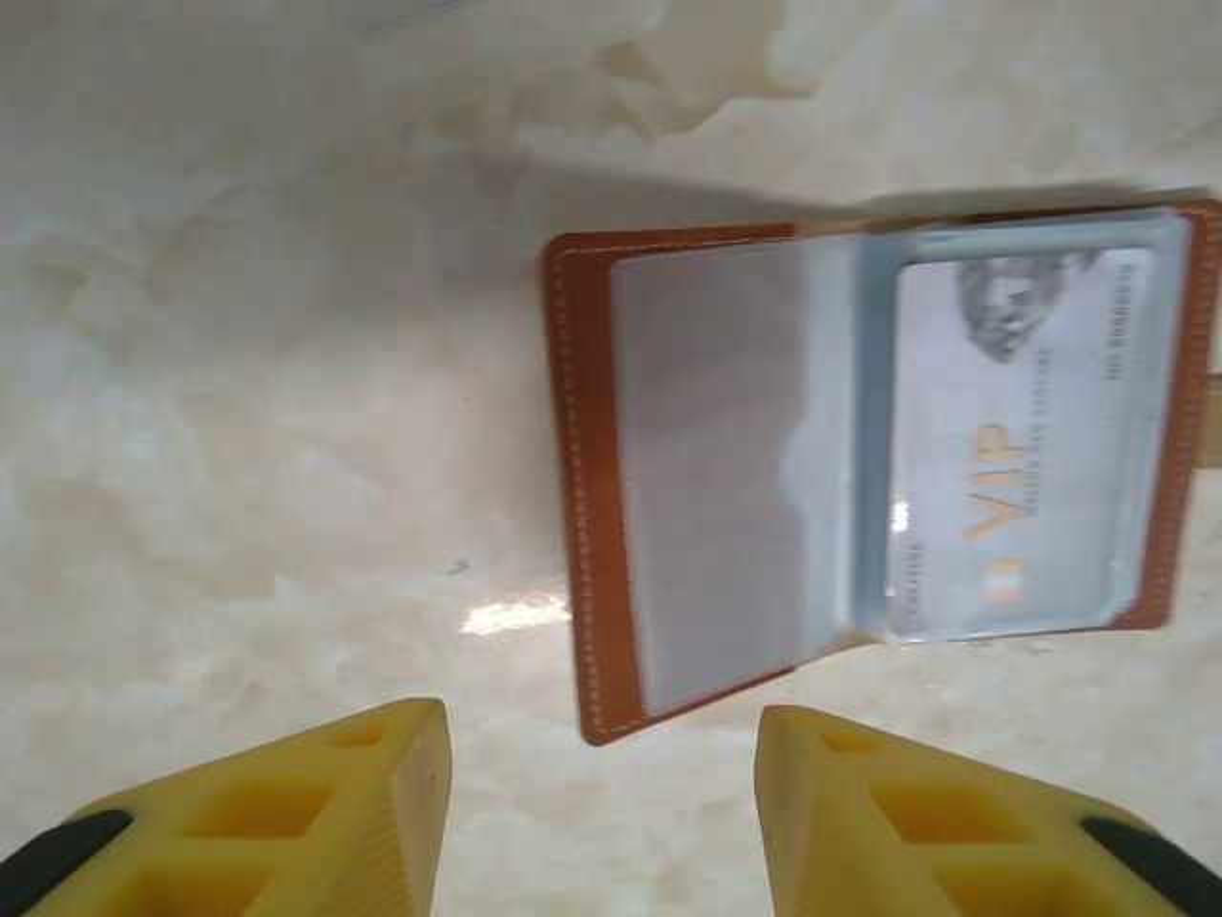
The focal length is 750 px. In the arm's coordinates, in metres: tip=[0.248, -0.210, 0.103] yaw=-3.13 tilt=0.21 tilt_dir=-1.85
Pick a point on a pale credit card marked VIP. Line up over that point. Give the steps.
Pale credit card marked VIP: at (1032, 461)
Spot straight below the gripper: (586, 555)
Gap right in the image ~ 0.101 m
Gap up in the image ~ 0.016 m
Image right, in the arm's axes = (cos(yaw), sin(yaw)) = (cos(-3.13), sin(-3.13)) = (-1.000, -0.012)
Image up, in the arm's axes = (-sin(yaw), cos(yaw)) = (0.012, -1.000)
Move = gap right * image right + gap up * image up = 0.101 * (-1.000, -0.012) + 0.016 * (0.012, -1.000) = (-0.101, -0.017) m
Target = tip + move = (0.248, -0.210) + (-0.101, -0.017) = (0.147, -0.227) m
Length of the move = sqrt((-0.101)**2 + (-0.017)**2) = 0.102 m
Already lined up (within 0.02 m)? 0.102 >= 0.02, so no
